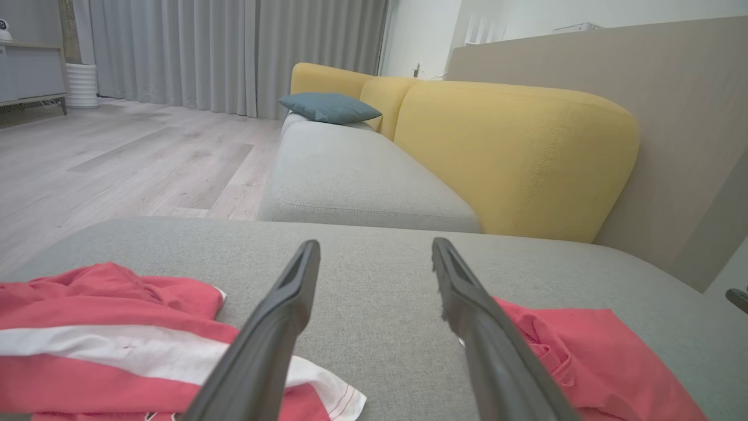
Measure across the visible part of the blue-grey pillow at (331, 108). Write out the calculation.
Actual size ≈ 63.3 cm
Endpoints: (280, 103), (380, 113)
Apparent size = sqrt((380 - 280)^2 + (113 - 103)^2) = 100 px
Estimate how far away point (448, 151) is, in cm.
104.0
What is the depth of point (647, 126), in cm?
70.4
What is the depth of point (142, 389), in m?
0.169
